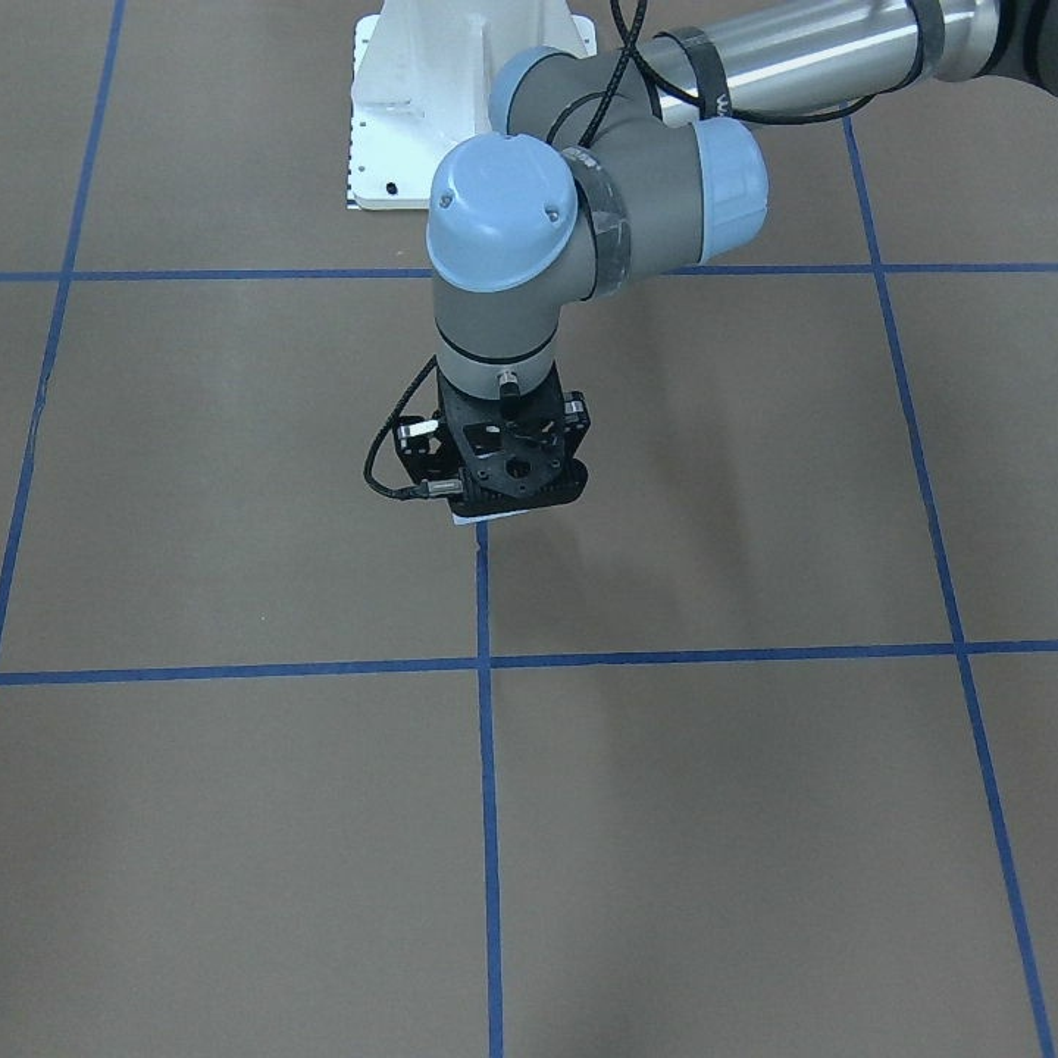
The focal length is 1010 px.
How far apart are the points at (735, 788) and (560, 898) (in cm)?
16.2
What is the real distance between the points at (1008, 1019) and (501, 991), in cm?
36.9
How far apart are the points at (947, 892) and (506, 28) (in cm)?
82.6
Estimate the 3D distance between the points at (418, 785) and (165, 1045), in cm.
24.6
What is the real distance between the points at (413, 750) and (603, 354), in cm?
41.0
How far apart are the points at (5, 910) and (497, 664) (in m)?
0.403
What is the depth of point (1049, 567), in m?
0.891
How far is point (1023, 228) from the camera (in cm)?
106.2
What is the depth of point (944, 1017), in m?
0.734
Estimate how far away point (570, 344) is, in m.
0.968
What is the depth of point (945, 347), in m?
0.988
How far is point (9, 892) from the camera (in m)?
0.748
